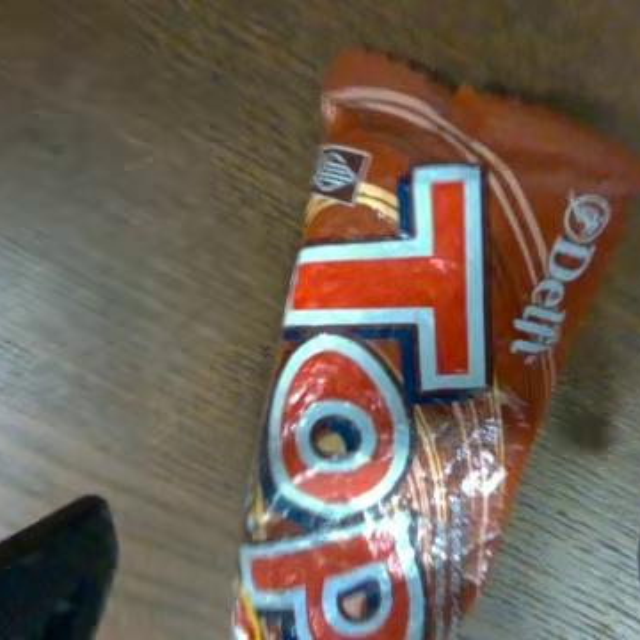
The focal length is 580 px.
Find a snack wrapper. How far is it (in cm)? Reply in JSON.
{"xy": [464, 210], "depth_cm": 9.1}
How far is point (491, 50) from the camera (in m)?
0.098
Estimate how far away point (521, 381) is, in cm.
9.4
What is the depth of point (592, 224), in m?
0.093
